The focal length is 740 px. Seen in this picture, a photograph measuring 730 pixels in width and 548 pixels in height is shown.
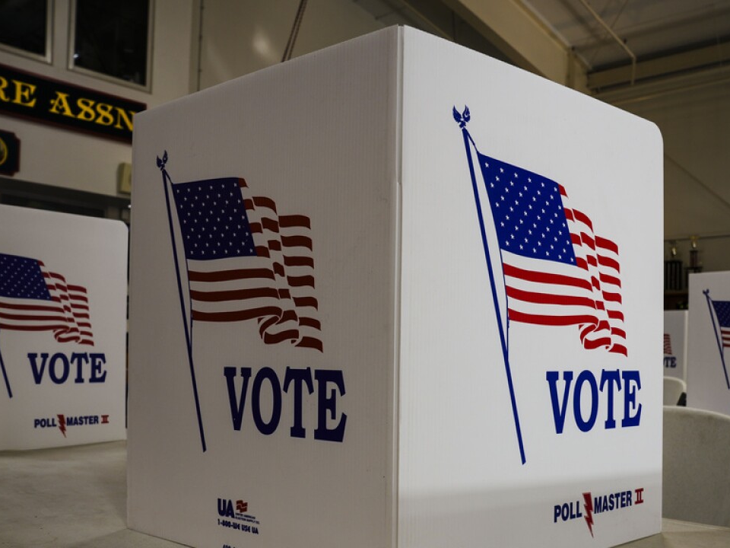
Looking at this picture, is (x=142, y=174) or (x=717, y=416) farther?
(x=717, y=416)

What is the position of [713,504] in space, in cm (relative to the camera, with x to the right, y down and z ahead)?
(63, 41, 130)

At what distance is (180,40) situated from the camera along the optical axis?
5.80m

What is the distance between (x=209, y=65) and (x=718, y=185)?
572 cm

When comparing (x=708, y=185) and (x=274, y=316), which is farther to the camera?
(x=708, y=185)

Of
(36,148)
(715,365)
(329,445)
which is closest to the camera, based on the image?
(329,445)

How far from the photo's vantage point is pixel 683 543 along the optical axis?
796mm

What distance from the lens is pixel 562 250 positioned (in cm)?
72

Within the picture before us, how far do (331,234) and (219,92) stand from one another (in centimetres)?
23

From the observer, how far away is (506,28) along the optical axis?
6959 millimetres

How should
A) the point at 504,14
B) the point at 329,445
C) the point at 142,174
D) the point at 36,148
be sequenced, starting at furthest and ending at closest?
the point at 504,14
the point at 36,148
the point at 142,174
the point at 329,445

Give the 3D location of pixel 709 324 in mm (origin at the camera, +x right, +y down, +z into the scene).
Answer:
(1264, 186, 2652)

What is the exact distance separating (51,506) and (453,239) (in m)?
0.61

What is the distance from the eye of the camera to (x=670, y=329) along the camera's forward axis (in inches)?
177

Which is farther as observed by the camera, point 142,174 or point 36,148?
point 36,148

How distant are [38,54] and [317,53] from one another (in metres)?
4.99

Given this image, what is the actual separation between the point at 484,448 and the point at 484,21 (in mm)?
6444

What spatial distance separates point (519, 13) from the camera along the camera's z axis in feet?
23.9

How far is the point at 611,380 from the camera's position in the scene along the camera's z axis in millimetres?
776

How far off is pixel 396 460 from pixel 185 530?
29 centimetres

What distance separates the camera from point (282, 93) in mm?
681

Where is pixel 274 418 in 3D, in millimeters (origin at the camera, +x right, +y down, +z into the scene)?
(-80, 129, 664)

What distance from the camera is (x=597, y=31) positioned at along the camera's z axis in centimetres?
809
